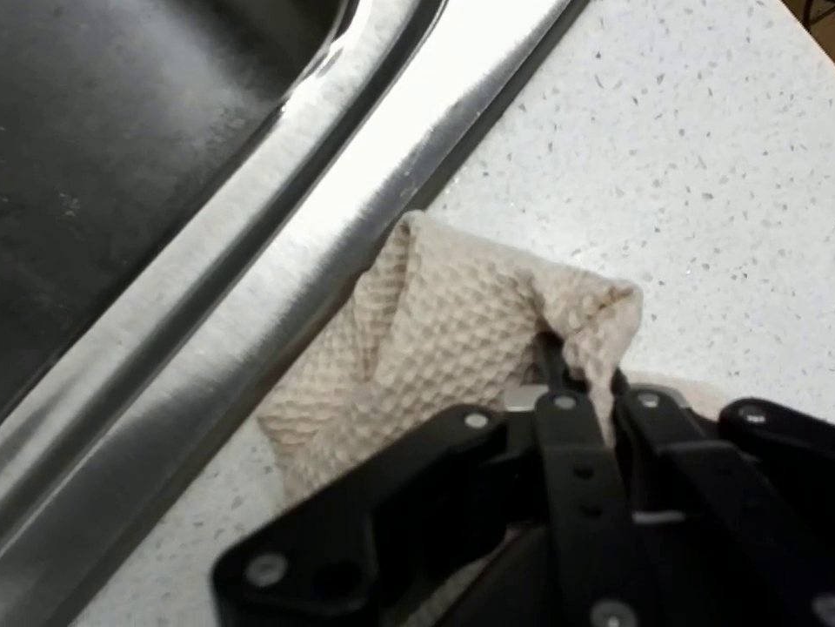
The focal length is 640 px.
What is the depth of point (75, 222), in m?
0.29
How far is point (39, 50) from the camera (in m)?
0.28
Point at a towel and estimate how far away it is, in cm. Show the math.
Location: (450, 321)
Opposite edges: (288, 371), (641, 300)
Apparent span = sqrt((641 - 288)**2 + (371 - 300)**2) = 360 px
Real span ~ 10.1 cm
Distance from the camera = focal length * real span / apparent span = 640 * 10.1 / 360 = 18.0 cm
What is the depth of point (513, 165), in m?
0.21
